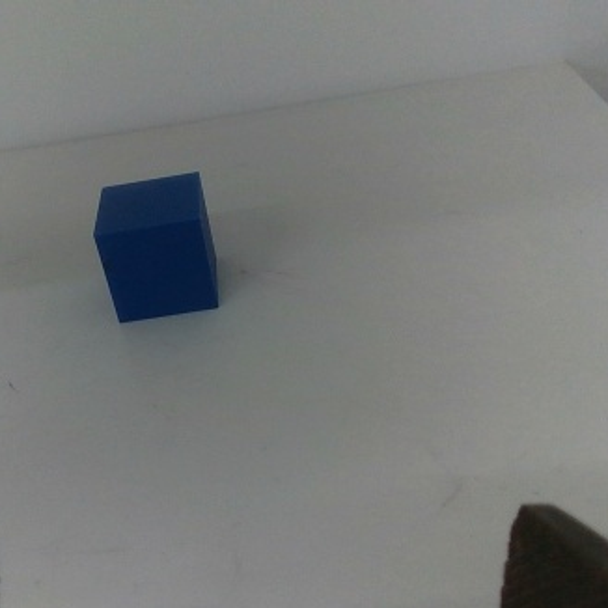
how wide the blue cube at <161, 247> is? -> 2.1 in.
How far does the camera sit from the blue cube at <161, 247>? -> 15.7 in.
